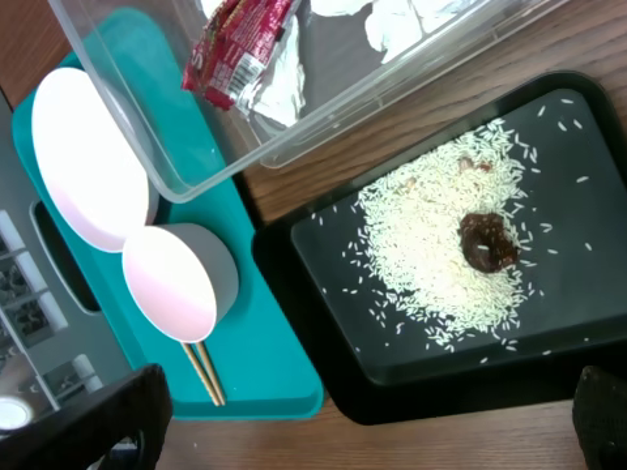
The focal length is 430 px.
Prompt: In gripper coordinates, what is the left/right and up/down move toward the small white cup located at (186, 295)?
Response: left by 0.186 meters, then down by 0.162 meters

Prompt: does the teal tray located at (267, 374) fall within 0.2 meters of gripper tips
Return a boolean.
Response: false

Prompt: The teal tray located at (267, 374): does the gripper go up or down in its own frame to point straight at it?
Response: down

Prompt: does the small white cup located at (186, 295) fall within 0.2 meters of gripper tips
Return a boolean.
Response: false

